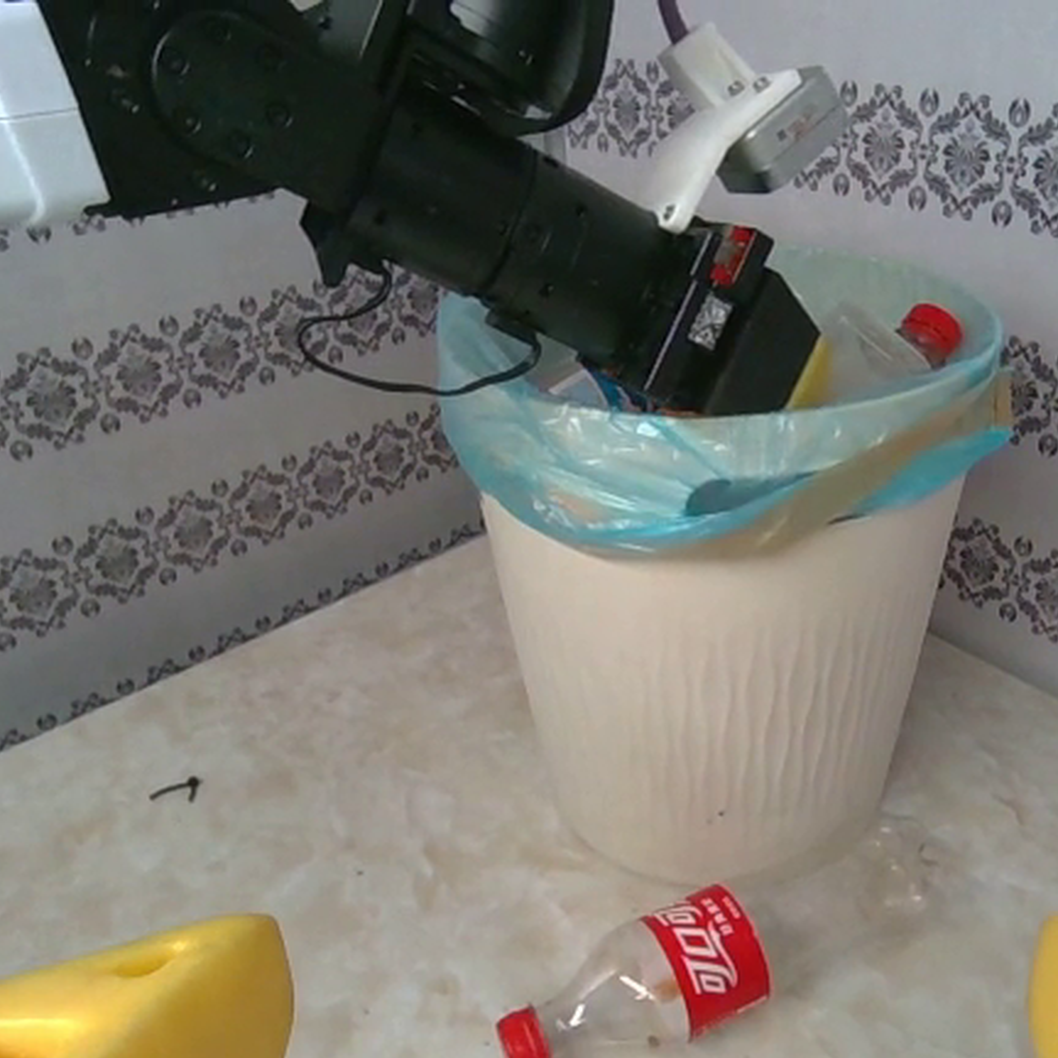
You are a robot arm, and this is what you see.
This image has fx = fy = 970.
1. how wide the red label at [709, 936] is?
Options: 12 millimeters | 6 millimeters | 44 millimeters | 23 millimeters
44 millimeters
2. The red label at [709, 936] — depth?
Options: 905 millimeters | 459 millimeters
459 millimeters
